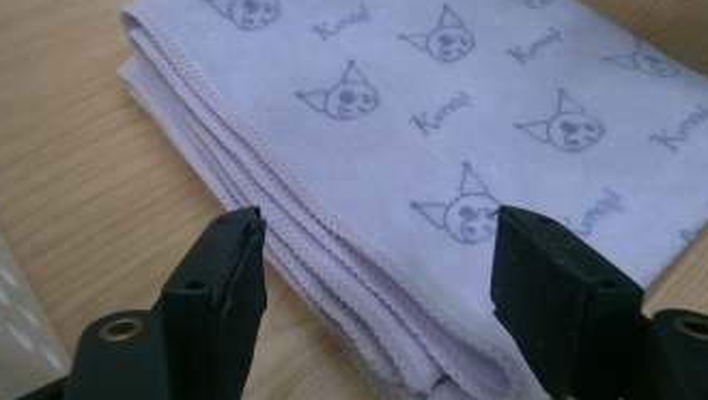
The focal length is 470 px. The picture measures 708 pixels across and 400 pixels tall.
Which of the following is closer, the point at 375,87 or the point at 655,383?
the point at 655,383

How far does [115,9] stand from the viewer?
0.750 feet

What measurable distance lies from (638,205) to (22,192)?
21.5cm

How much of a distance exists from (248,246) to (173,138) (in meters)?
0.102

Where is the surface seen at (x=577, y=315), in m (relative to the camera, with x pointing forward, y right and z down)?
(0.072, 0.034, 0.017)

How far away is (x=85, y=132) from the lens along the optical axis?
0.611 ft

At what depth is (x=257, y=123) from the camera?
6.25 inches

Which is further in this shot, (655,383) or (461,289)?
(461,289)

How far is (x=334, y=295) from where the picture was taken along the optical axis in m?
0.131

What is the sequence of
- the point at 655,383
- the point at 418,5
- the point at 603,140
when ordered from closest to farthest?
the point at 655,383 < the point at 603,140 < the point at 418,5

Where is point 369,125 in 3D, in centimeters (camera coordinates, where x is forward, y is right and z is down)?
(16.4, 0.5, -2.6)

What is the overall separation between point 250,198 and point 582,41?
0.484 feet

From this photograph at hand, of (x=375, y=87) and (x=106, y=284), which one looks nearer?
(x=106, y=284)

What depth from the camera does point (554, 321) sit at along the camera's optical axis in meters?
0.077

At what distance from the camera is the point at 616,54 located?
0.623 ft

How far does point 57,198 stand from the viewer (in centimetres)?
16.8

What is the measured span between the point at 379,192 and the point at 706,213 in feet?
0.338

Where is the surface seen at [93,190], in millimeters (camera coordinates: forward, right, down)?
(171, -98, -4)

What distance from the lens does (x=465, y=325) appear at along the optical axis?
0.380ft

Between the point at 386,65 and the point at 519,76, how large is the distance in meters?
0.051

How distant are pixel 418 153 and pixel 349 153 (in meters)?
0.024

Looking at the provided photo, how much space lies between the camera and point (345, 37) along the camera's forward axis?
18.7 cm

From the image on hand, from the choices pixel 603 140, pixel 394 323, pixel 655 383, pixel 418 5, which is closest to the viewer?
pixel 655 383
